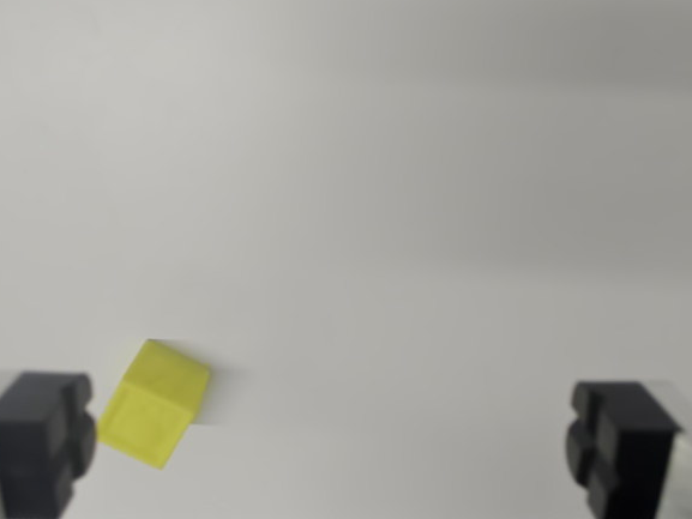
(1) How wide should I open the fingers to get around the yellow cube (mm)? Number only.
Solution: 57
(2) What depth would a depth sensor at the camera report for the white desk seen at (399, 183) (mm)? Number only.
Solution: 415
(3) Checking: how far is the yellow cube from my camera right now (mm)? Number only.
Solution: 415
